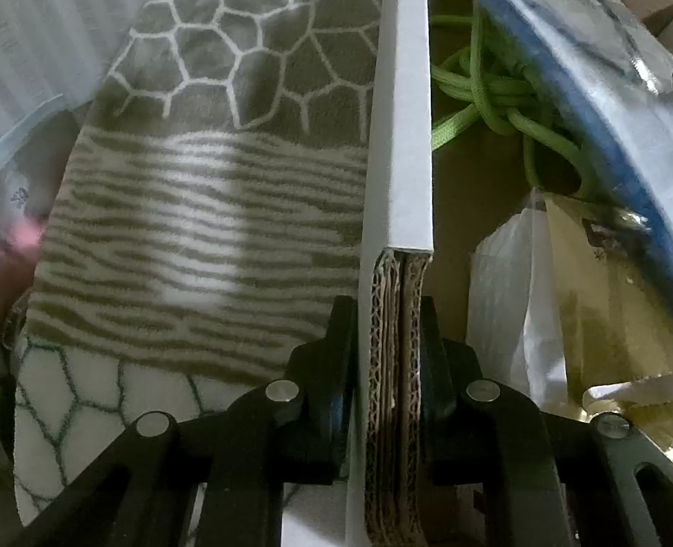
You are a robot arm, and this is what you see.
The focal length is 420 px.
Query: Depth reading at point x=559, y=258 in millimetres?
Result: 102mm
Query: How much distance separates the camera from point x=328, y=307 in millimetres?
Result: 141mm
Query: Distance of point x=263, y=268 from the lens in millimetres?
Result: 143mm
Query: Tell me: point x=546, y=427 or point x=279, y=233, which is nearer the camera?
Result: point x=546, y=427
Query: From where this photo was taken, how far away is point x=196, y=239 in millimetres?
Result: 143mm
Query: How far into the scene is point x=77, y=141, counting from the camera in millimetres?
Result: 148mm
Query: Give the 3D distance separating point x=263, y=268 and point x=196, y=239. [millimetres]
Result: 26mm
